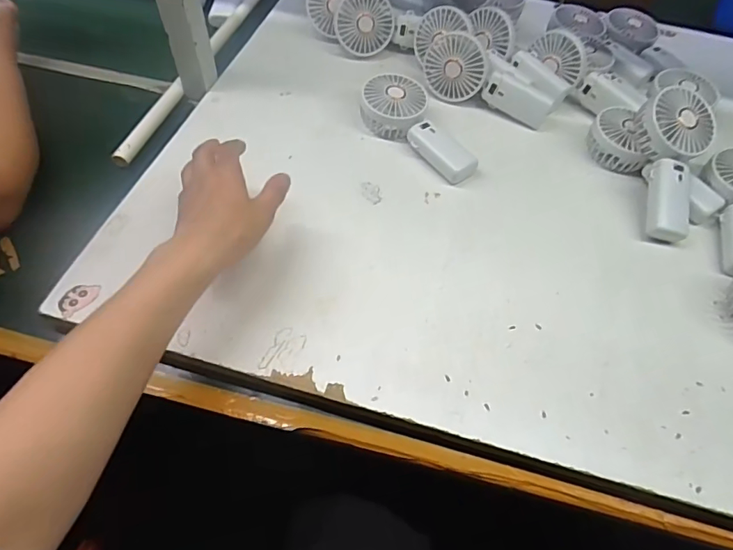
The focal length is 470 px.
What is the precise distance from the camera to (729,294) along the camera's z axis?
510 mm

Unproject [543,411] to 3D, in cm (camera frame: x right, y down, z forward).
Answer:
(16.3, 12.6, 43.6)

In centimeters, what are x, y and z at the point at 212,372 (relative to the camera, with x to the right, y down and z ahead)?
(-14.4, 9.2, 44.5)

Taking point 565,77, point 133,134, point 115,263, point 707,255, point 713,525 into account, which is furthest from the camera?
point 565,77

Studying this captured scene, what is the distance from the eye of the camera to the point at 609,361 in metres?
0.476

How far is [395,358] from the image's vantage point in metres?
0.459

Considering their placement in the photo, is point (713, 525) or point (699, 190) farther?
point (699, 190)

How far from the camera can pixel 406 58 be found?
771 millimetres

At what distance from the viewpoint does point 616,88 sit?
69.8cm

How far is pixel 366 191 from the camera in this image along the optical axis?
589mm

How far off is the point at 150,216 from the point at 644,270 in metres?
0.577

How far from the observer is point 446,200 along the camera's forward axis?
592mm

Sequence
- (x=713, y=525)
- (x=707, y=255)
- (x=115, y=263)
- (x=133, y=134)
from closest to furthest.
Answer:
(x=713, y=525) < (x=115, y=263) < (x=707, y=255) < (x=133, y=134)

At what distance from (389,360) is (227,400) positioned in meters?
0.159

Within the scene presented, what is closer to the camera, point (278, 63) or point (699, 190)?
point (699, 190)

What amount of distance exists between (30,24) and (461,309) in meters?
0.783

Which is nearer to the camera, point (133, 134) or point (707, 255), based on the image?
point (707, 255)

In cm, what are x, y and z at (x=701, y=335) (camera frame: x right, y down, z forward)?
(35.5, 6.5, 50.2)

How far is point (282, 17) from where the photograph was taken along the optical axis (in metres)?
0.834

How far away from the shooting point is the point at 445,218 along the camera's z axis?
1.898ft

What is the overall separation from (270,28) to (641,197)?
640 mm

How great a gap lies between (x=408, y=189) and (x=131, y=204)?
12.99 inches

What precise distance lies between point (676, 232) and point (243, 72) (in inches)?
24.99
